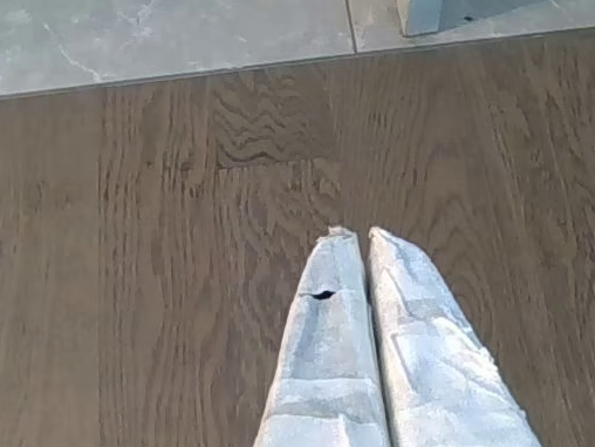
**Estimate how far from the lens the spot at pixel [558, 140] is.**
0.84 meters

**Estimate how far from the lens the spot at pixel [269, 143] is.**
0.85 meters

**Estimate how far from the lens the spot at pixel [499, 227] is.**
0.79 meters

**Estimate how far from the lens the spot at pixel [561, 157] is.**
0.82 meters

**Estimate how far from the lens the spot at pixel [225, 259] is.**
0.78 meters

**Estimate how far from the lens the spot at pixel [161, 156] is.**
0.85 meters

